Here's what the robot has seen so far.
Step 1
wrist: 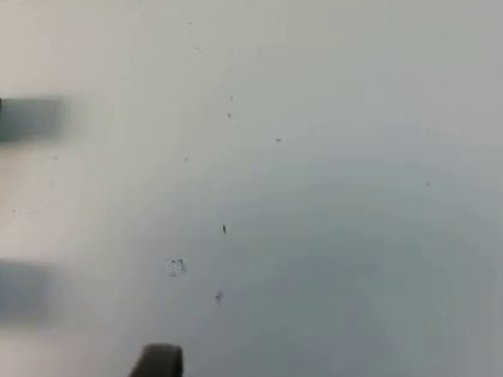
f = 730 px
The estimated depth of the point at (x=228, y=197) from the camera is 21.7 inches.
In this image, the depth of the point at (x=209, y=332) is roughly 19.4 inches.
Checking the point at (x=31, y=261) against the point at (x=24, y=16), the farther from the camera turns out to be the point at (x=24, y=16).
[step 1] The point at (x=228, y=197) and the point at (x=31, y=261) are 6.1 inches apart.
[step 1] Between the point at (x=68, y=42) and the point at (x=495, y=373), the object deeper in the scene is the point at (x=68, y=42).
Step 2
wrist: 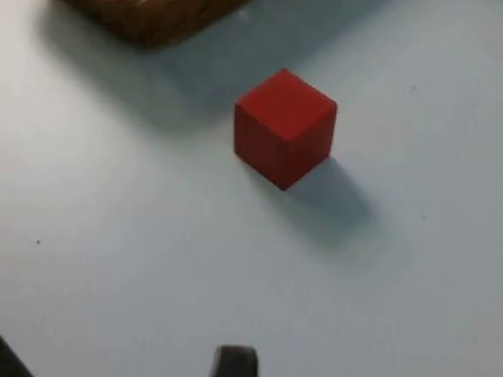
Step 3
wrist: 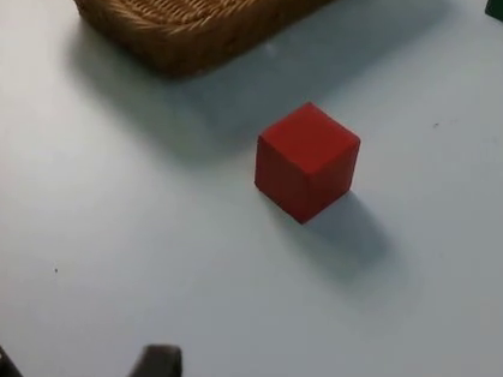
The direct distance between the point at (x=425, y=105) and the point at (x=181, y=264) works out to 9.5 inches.
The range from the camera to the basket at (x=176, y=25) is 20.6 inches.
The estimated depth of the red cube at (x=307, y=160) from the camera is 18.5 inches.
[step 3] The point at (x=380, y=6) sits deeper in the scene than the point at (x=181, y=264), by 7.7 inches.
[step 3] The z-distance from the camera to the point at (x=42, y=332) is 17.2 inches.
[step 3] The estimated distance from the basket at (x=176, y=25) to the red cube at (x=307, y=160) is 5.6 inches.
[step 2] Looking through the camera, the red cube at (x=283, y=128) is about 18.4 inches away.
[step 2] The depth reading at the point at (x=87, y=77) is 22.2 inches.
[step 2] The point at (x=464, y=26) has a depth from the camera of 24.2 inches.
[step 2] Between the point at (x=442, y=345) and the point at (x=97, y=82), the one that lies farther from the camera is the point at (x=97, y=82).
